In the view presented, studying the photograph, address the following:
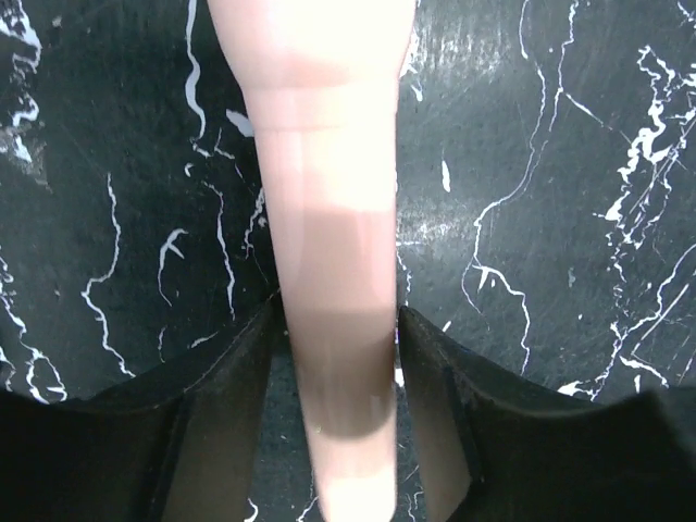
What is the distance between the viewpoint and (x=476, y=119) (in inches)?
5.24

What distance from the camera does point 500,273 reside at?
0.516 feet

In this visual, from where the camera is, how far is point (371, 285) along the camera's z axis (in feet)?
0.380

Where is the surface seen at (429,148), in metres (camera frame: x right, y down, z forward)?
(0.028, -0.037, 0.135)

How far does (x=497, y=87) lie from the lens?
13.0cm

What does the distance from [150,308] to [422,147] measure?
10.5 centimetres

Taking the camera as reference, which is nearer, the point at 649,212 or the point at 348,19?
the point at 348,19

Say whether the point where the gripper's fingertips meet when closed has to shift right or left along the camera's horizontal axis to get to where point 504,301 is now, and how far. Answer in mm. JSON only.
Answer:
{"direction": "right", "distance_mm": 65}

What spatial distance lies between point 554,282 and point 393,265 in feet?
0.255

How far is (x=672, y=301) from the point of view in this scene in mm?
174

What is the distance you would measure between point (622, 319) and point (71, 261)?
20.8 centimetres

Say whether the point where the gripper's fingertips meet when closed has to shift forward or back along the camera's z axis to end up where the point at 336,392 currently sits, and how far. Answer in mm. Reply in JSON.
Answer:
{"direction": "back", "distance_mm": 19}

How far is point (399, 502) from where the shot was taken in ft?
0.665

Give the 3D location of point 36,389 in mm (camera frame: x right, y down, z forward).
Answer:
(-109, 45, 151)

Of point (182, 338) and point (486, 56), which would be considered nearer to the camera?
point (486, 56)

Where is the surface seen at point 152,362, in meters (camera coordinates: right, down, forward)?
(-0.067, 0.035, 0.153)

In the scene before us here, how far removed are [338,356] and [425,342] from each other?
27mm

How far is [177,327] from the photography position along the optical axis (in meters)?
0.148

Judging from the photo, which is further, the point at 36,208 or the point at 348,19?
the point at 36,208

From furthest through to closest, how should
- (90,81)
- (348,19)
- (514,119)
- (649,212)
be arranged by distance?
(649,212)
(514,119)
(90,81)
(348,19)

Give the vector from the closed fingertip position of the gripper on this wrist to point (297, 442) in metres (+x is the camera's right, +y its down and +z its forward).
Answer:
(-0.016, 0.056, 0.028)

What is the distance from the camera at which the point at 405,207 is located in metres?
0.142

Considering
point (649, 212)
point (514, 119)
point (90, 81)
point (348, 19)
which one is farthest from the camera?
point (649, 212)

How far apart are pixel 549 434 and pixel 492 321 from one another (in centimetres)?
12.4

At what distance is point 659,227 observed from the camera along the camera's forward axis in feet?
0.521

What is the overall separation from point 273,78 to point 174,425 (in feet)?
0.224

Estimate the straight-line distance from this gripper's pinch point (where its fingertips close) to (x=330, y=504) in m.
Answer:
0.071
